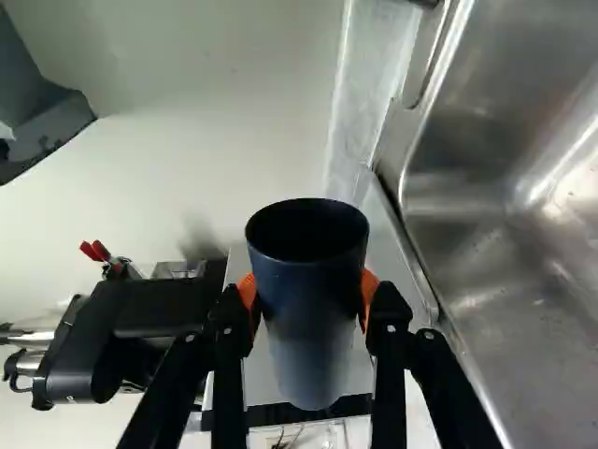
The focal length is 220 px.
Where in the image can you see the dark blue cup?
[314, 280]

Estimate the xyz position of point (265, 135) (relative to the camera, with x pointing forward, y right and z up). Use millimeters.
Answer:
(447, -84, 194)

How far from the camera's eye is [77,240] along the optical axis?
62.1 cm

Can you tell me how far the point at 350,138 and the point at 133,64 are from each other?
381 millimetres

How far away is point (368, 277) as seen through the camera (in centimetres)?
16.2

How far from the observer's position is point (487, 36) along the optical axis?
22.7 centimetres

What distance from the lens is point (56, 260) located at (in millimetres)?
679

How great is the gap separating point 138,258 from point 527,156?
0.952m

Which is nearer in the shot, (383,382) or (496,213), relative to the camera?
(383,382)

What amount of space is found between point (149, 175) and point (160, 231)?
191mm

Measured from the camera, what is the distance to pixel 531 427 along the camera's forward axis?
0.672ft

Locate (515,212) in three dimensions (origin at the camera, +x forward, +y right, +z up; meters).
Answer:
(0.339, 0.319, 0.030)

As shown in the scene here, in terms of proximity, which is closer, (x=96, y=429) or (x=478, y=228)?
(x=478, y=228)

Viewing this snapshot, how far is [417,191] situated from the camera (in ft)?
1.162

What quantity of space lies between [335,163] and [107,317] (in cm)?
58.2

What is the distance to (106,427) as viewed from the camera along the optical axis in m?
0.834

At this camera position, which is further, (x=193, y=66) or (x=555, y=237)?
(x=193, y=66)

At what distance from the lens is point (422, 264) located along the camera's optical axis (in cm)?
30.4
